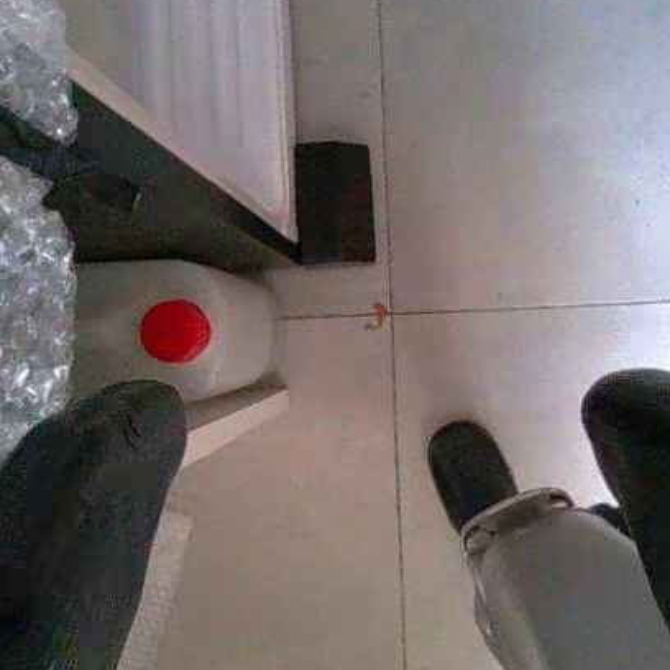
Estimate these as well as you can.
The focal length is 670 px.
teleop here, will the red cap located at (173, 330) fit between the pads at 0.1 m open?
Yes.
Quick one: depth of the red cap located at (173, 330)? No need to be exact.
I'd say 46 cm.
